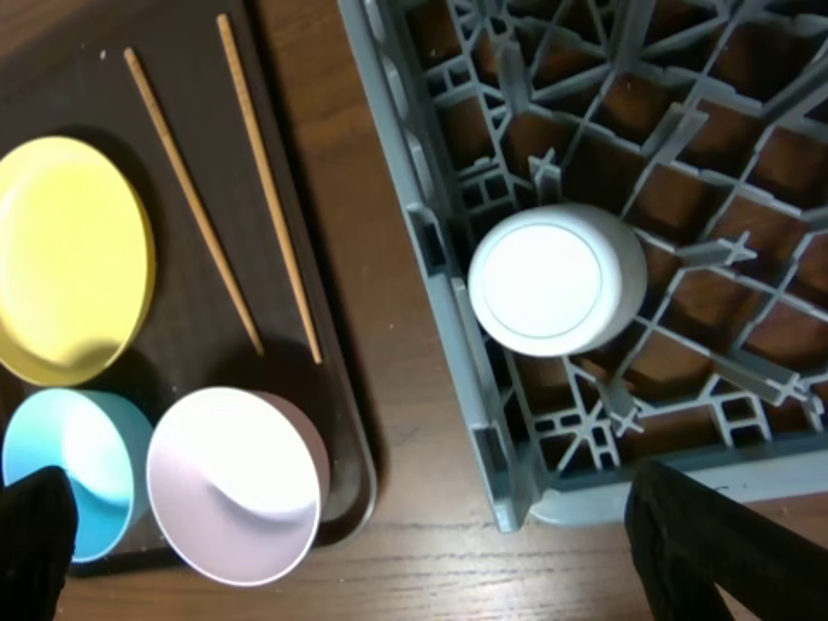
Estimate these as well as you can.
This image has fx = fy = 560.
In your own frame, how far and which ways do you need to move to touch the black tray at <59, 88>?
0.219m left, 0.047m up and 0.386m forward

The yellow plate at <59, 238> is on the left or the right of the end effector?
Left

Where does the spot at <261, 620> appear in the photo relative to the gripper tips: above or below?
Below

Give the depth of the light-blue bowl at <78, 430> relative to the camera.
About 0.418m

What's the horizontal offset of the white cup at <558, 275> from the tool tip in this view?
0.081m right

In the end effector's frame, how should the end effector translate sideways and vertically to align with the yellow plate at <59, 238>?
0.219m left and 0.059m down

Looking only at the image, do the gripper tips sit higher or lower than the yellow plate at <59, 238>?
Lower

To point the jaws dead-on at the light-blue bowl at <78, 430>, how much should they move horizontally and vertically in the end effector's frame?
0.198m left and 0.186m down

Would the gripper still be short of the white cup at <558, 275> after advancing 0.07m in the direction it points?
Yes

